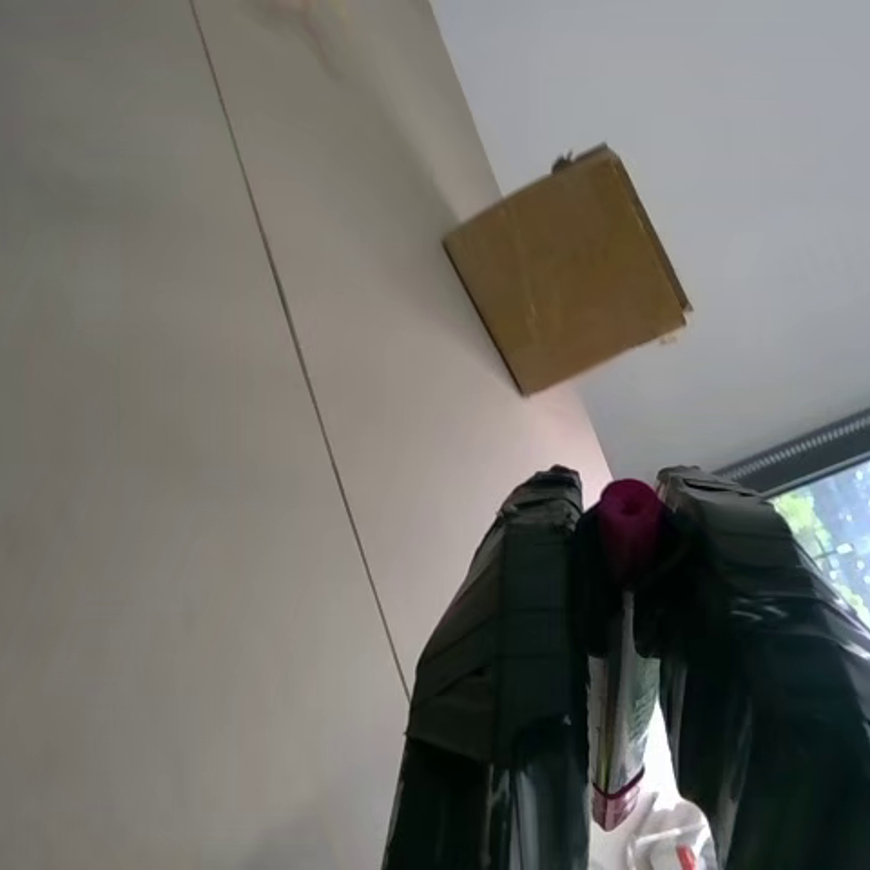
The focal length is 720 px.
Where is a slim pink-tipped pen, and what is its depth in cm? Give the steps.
Position in the image: (626, 526)
Endpoints: (624, 479), (640, 575)
Size in the image = √((640 - 624)² + (575 - 479)²) = 97 px
True size ≈ 1.1 cm
Depth = focal length × true size / size in the image = 720 × 1.1 / 97 = 8.2 cm
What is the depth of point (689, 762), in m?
0.070
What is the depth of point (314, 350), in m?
0.335
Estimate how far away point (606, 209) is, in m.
0.485
